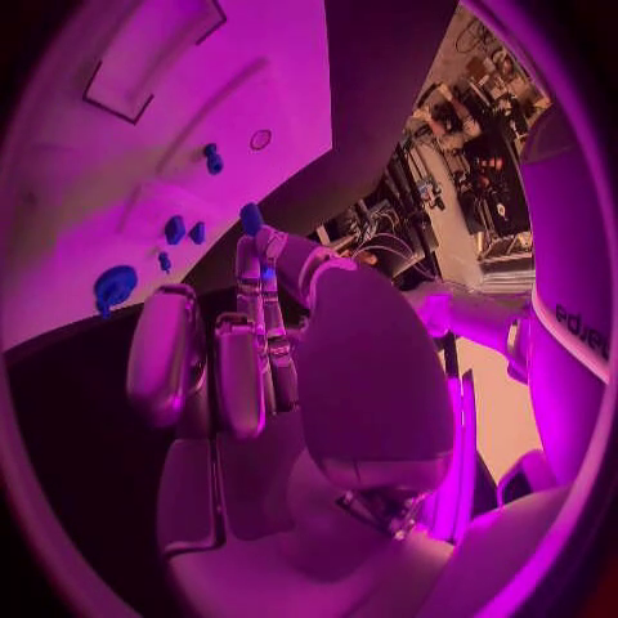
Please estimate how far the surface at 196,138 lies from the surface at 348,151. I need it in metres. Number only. 0.242
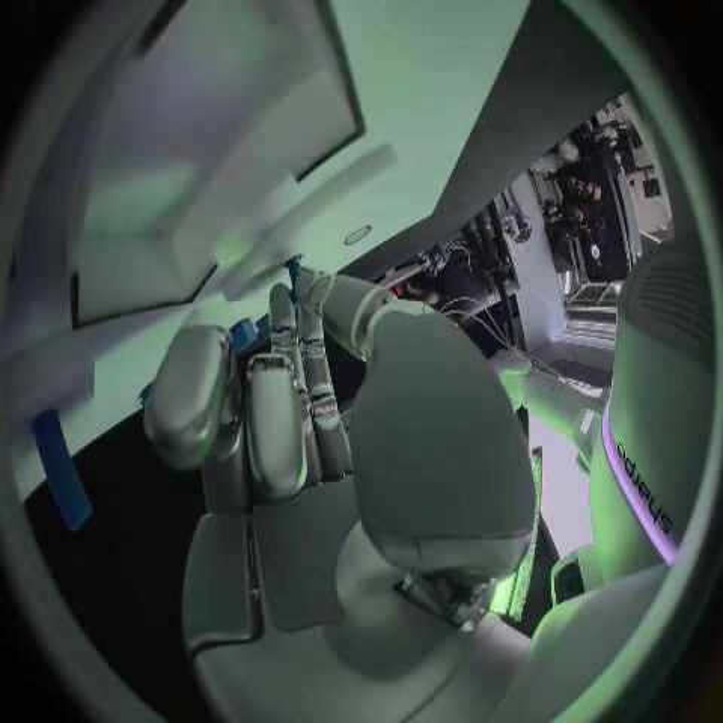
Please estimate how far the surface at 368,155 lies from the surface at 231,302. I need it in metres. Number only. 0.107
